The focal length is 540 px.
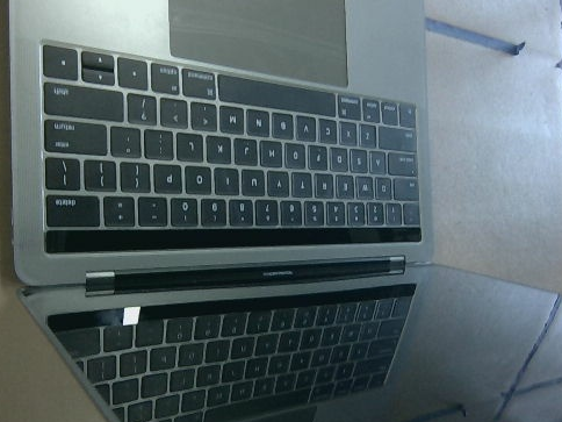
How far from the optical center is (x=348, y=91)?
1.280 feet

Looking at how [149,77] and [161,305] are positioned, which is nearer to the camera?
[161,305]

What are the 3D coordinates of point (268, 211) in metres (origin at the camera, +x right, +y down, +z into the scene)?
(-0.008, 0.000, 0.341)

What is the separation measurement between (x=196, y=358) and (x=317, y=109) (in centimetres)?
22.4

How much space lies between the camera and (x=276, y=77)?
0.35 m

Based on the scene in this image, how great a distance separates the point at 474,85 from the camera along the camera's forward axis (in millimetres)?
491

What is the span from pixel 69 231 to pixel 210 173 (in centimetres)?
8.9

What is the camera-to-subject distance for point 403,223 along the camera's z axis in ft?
1.36

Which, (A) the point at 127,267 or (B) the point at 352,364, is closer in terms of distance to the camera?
(B) the point at 352,364

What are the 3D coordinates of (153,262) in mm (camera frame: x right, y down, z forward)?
(-70, 28, 293)

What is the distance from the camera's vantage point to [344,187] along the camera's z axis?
38.0cm

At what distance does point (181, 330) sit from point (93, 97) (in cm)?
13.5

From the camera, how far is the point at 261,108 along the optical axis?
34.4cm

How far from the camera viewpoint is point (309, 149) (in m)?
0.36

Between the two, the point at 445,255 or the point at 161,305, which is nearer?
the point at 161,305

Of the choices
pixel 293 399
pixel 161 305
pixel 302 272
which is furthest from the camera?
pixel 302 272

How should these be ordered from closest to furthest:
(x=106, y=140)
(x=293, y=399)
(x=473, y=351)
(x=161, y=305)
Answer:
(x=293, y=399), (x=473, y=351), (x=161, y=305), (x=106, y=140)

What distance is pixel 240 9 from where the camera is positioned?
341 millimetres

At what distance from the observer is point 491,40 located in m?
0.51

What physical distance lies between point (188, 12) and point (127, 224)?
13.1cm

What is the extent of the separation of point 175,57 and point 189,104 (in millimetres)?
27

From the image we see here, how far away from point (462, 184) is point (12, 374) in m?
0.37

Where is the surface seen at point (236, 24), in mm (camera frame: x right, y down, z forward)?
(-28, -114, 338)
